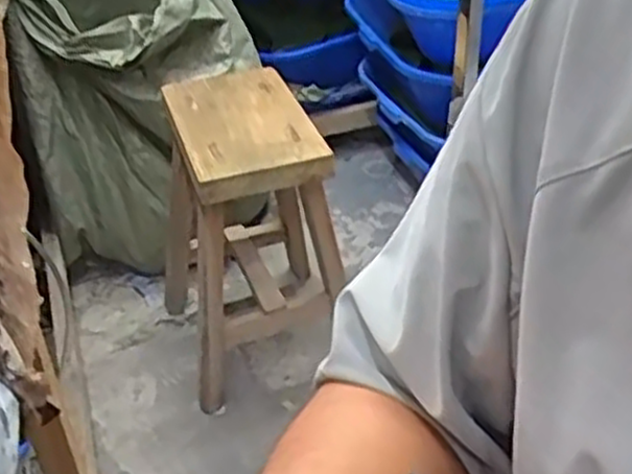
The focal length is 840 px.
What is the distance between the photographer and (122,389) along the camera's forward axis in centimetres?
143.2

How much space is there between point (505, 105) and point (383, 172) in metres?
1.667

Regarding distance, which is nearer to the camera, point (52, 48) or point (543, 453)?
point (543, 453)

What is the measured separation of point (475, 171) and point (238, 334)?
1090 millimetres

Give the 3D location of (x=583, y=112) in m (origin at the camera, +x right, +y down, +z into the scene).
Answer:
(0.085, -0.040, 0.264)

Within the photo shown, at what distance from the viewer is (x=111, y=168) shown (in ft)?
5.187

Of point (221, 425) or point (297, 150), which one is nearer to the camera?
point (297, 150)

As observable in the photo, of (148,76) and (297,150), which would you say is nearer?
(297,150)

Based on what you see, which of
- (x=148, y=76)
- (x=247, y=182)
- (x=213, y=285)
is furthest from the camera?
(x=148, y=76)

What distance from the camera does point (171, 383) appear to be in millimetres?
1448

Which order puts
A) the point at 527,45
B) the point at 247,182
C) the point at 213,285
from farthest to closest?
the point at 213,285 → the point at 247,182 → the point at 527,45

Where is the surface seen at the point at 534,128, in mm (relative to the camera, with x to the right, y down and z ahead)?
(76, -38, 289)

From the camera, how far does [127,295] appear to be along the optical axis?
1628 millimetres

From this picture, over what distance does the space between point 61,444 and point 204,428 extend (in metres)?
0.460

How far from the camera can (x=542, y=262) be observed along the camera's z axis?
276 mm

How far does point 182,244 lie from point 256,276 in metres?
0.166

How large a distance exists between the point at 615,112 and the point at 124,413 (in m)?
1.241

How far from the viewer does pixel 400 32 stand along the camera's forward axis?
1.753m

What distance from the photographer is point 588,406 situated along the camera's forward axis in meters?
0.263

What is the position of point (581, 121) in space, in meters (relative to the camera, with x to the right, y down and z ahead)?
(0.085, -0.037, 0.265)

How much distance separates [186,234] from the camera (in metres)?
1.452

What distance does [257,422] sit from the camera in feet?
4.445

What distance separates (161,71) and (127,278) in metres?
0.423
